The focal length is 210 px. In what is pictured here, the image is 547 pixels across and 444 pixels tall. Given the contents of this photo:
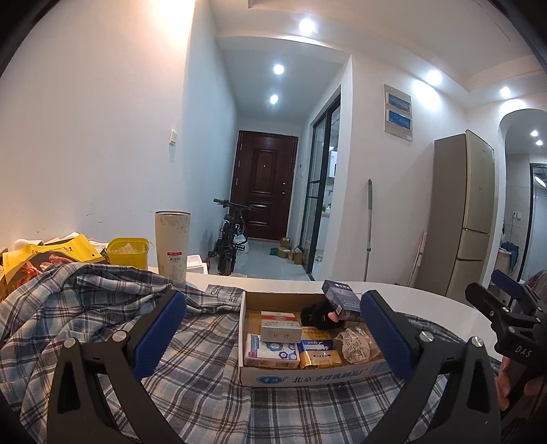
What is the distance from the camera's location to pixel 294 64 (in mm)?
1738

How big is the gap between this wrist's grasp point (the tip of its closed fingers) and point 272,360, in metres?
0.163

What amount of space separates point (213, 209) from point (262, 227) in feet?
5.295

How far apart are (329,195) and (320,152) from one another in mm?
624

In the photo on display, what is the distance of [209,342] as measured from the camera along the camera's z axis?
27.5 cm

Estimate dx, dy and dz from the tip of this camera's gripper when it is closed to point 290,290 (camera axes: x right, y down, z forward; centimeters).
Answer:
(4.3, 11.5, 38.3)

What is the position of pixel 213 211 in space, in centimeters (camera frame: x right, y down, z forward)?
(-81.7, -26.3, 280.8)

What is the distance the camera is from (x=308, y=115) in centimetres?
322.0

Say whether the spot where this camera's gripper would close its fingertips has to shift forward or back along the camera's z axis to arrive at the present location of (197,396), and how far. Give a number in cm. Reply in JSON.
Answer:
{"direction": "forward", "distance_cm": 3.8}

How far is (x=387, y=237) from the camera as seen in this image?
1.587m

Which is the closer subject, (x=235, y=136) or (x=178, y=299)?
(x=178, y=299)

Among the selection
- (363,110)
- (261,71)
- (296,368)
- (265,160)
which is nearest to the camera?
(296,368)

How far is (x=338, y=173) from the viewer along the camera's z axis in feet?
5.515

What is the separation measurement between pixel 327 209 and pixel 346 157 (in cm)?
110.2

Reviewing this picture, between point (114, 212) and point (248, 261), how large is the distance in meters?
2.330

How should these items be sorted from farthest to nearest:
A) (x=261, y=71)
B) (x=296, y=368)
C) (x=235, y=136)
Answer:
(x=235, y=136) → (x=261, y=71) → (x=296, y=368)

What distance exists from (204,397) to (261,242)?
389.0cm

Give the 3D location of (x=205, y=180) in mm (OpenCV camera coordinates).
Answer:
(-738, -541, 2157)

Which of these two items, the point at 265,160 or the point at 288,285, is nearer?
the point at 288,285

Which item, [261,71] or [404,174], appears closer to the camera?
[404,174]

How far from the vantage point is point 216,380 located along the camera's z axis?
0.203 m

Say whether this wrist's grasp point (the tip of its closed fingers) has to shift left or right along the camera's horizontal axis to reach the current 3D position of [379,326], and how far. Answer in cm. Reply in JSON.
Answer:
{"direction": "right", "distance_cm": 5.1}

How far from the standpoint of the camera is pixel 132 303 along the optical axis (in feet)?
0.886

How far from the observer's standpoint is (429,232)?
1569 millimetres

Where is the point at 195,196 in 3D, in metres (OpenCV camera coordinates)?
(-0.746, -0.332, 1.911)

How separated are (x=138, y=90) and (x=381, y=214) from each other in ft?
5.980

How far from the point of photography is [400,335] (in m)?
0.067
